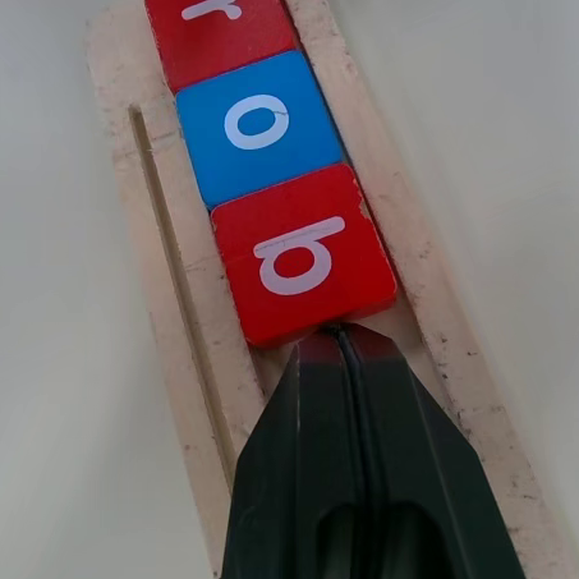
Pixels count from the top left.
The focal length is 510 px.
the blue block breadth:
3.1 centimetres.
